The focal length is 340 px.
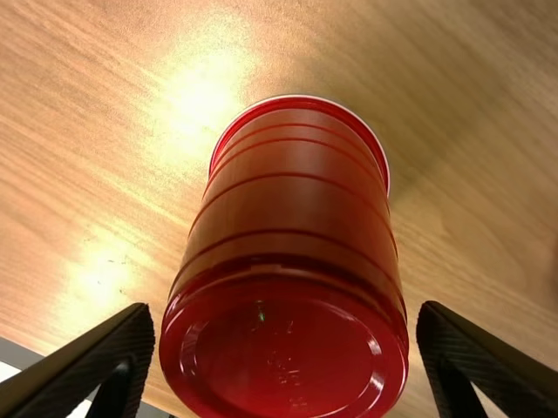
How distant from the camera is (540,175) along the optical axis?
0.547ft

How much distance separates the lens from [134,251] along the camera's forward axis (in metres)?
0.21

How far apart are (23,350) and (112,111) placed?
0.728 ft

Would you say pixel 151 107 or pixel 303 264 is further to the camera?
pixel 151 107

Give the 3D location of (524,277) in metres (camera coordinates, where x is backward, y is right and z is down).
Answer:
(-0.196, 0.141, 0.041)

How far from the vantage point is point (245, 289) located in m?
0.07

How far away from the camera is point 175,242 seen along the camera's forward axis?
0.20 metres

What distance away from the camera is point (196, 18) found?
0.15 meters

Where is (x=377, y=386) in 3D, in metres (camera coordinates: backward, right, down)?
(-0.085, 0.024, 0.045)

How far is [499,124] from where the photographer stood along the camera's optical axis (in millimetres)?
157

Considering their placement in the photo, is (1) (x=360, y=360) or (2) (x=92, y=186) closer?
(1) (x=360, y=360)

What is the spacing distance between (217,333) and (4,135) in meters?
0.18

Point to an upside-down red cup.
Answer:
[287,260]

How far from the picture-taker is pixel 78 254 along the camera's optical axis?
8.48 inches

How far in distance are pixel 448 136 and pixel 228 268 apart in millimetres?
133

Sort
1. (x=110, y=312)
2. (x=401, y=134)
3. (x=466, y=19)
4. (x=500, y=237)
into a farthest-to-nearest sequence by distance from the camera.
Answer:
(x=110, y=312)
(x=500, y=237)
(x=401, y=134)
(x=466, y=19)

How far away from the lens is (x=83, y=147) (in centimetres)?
18.0

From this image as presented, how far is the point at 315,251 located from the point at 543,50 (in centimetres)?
14.2
